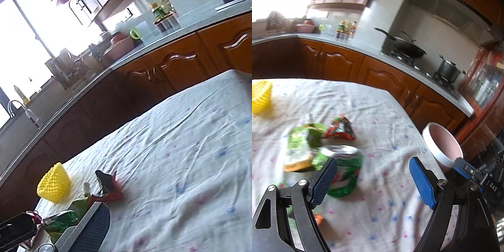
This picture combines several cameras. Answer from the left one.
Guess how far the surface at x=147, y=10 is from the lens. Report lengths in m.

1.65

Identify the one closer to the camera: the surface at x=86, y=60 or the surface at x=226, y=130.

surface at x=226, y=130

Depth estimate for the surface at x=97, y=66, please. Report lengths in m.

1.94

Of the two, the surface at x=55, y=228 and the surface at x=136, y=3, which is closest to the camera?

surface at x=55, y=228

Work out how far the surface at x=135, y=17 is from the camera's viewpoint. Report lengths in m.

1.83

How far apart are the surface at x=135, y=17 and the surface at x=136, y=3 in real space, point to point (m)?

0.15

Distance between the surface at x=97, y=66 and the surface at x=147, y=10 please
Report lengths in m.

0.66

